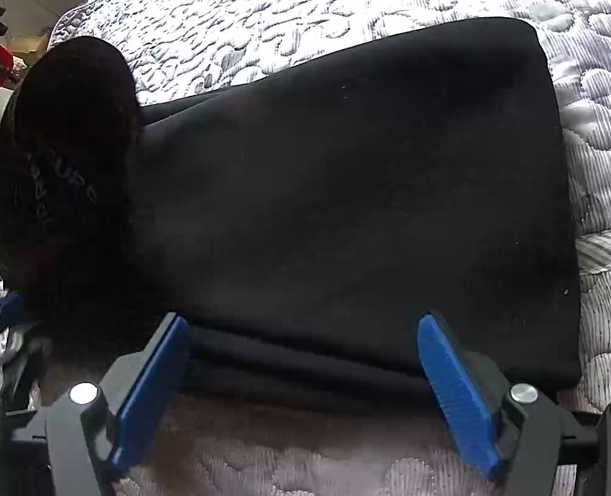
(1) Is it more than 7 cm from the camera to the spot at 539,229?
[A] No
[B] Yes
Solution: B
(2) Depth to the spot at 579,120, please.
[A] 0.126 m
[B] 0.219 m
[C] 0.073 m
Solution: A
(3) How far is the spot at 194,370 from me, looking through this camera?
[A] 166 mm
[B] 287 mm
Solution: A
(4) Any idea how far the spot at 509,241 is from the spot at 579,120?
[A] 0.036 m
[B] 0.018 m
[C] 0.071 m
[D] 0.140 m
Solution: C
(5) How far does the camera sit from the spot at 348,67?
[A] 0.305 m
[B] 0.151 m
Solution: B
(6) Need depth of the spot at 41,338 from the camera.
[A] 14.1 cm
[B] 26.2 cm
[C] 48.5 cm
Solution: A
